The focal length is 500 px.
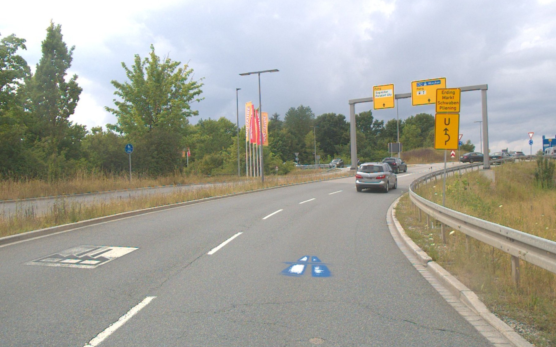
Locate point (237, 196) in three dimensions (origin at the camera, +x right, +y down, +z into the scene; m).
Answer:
(-1.91, 1.04, 23.52)

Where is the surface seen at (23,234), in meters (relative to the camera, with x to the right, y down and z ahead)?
(-5.30, 1.22, 10.38)

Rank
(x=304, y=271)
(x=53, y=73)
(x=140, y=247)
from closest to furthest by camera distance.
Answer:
(x=304, y=271) → (x=140, y=247) → (x=53, y=73)

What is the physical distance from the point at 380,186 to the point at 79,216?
57.2ft

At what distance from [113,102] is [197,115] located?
23.8 ft

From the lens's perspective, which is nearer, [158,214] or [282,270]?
[282,270]

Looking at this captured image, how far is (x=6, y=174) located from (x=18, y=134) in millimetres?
5956

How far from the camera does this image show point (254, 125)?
2175 inches

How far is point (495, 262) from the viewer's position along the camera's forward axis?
700 cm

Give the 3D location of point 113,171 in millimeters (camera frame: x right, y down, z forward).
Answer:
(-11459, -97, 34650)

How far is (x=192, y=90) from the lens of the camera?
40.6m

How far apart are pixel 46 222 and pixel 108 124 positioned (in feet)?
100

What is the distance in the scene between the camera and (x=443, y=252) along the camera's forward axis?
28.5 ft

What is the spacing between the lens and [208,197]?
2146 centimetres

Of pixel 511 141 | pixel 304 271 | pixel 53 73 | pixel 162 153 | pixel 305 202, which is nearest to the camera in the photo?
pixel 304 271

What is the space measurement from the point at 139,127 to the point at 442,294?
3448 centimetres

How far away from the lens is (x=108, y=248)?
9.10 metres

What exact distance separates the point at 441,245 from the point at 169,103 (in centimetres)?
3509

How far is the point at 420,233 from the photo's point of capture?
11.3 meters

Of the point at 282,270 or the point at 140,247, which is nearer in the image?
the point at 282,270

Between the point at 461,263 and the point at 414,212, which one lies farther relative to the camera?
the point at 414,212

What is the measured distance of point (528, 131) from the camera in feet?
185

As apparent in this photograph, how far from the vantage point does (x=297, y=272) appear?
742cm
